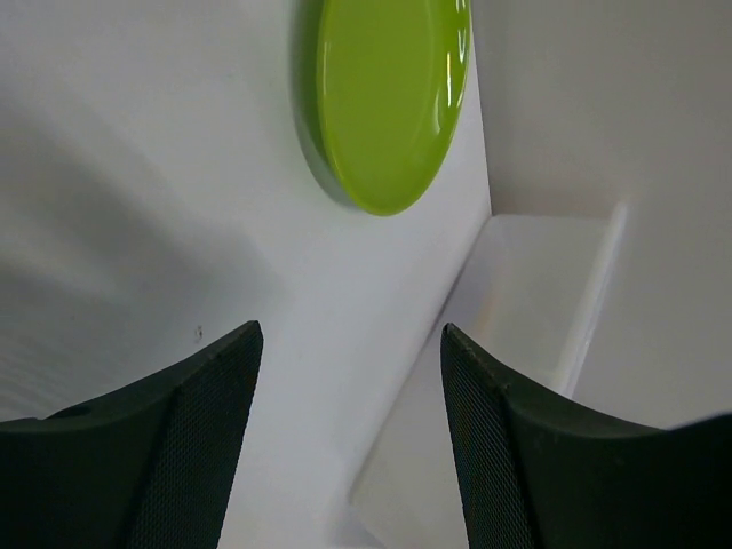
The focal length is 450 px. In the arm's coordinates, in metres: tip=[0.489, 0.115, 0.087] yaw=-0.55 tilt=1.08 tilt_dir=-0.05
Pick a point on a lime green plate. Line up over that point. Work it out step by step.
Lime green plate: pixel (392, 56)
Spot straight below the gripper: (208, 281)
Gap right in the image ~ 0.131 m
Gap up in the image ~ 0.083 m
Image right, in the arm's axes = (cos(yaw), sin(yaw)) = (cos(-0.55), sin(-0.55)) = (0.853, -0.523)
Image up, in the arm's axes = (-sin(yaw), cos(yaw)) = (0.523, 0.853)
Move = gap right * image right + gap up * image up = 0.131 * (0.853, -0.523) + 0.083 * (0.523, 0.853) = (0.155, 0.002) m
Target = tip + move = (0.489, 0.115) + (0.155, 0.002) = (0.644, 0.117) m
Length of the move = sqrt(0.155**2 + 0.002**2) = 0.155 m
Lined up already (within 0.02 m)? 0.155 >= 0.02, so no
